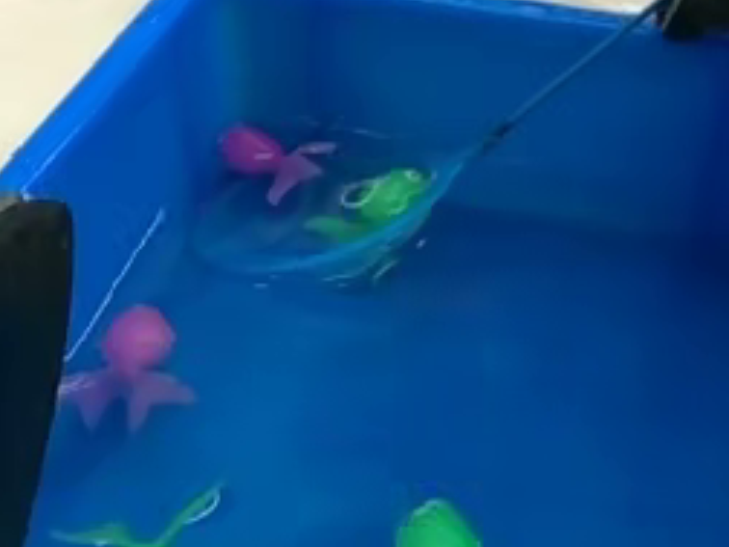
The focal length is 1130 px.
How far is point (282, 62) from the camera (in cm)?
34.5
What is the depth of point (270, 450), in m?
0.275
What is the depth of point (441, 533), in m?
0.244
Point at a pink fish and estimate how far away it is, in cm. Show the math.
Location: (253, 151)
Edge pixels: (223, 157), (314, 176)
Apparent size = √((314 − 223)² + (176 − 157)²) = 93 px
Actual size ≈ 2.9 cm
Depth = focal length × actual size ÷ apparent size = 1130 × 2.9 ÷ 93 = 35.2 cm
